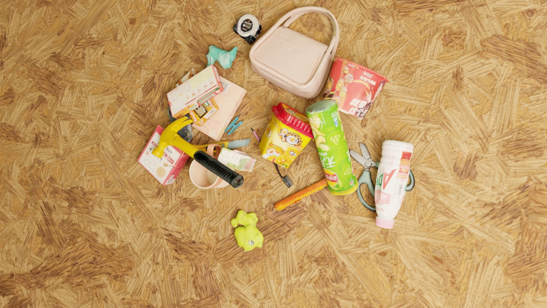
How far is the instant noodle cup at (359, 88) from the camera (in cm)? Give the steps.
Edge pixels: (329, 72), (378, 94)
Actual span across the view ≈ 12.5 cm
Span in pixels = √((378 − 329)² + (94 − 72)²) = 54 px
Focal length ≈ 390 px
Distance = focal length × actual span ÷ span in pixels = 390 × 12.5 ÷ 54 = 90.3 cm
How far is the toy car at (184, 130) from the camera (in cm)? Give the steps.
Edge pixels: (167, 105), (190, 142)
Actual span across the view ≈ 11.8 cm
Span in pixels = √((190 − 167)² + (142 − 105)²) = 44 px
Distance = focal length × actual span ÷ span in pixels = 390 × 11.8 ÷ 44 = 104.6 cm
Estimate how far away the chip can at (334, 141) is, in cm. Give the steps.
Edge pixels: (319, 100), (347, 194)
Actual span across the view ≈ 22.2 cm
Span in pixels = √((347 − 319)² + (194 − 100)²) = 98 px
Distance = focal length × actual span ÷ span in pixels = 390 × 22.2 ÷ 98 = 88.3 cm
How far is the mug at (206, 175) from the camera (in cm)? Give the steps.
Edge pixels: (209, 143), (209, 188)
Actual span across the view ≈ 11.6 cm
Span in pixels = 188 − 143 = 45 px
Distance = focal length × actual span ÷ span in pixels = 390 × 11.6 ÷ 45 = 100.5 cm
